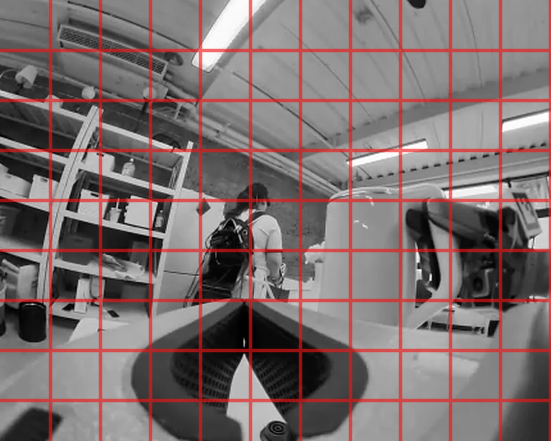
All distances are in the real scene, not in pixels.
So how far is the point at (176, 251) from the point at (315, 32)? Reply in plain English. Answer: I get 2.49 m.
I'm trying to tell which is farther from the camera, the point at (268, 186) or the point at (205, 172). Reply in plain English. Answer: The point at (268, 186) sits farther back.
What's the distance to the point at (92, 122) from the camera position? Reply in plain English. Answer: It's about 1.15 m away.
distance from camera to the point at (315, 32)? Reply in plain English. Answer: The depth is 1.32 m.
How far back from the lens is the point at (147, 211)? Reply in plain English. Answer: Looks like 1.53 m.
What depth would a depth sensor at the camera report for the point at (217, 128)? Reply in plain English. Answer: I'd say 2.37 m.
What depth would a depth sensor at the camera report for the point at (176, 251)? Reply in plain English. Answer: It's 1.72 m away.
